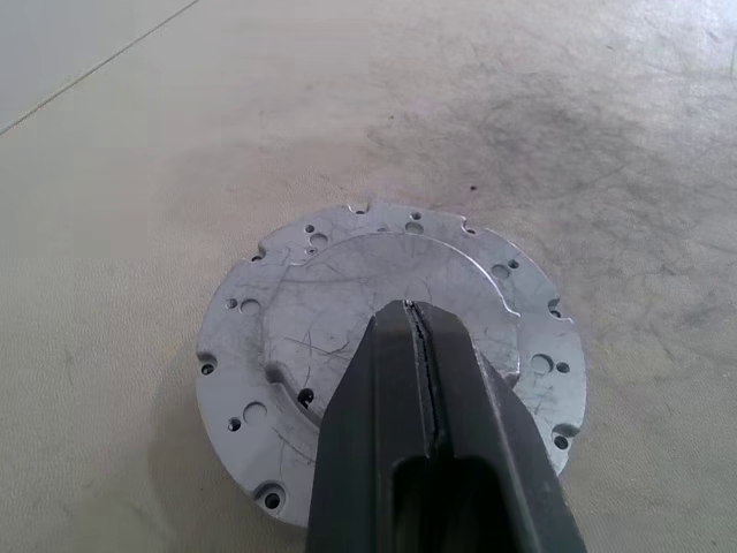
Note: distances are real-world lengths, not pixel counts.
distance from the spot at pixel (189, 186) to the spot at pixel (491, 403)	13.9 cm.
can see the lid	Yes.
